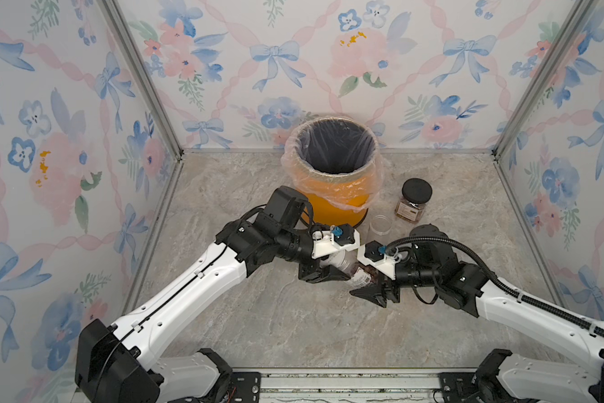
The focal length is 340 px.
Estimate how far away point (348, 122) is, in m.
0.950
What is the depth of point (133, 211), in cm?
99.6
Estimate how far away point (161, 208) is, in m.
1.135
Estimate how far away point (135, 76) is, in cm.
99.0
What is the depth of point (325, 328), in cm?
84.9
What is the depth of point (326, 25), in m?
0.924
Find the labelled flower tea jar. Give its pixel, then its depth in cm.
(417, 190), 99.2 cm
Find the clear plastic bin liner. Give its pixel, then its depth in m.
(322, 156), 1.029 m
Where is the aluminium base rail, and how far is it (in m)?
(420, 402), 0.747 m
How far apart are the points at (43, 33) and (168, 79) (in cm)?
38.9
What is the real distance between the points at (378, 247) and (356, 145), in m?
0.398
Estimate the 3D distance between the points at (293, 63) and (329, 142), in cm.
26.1
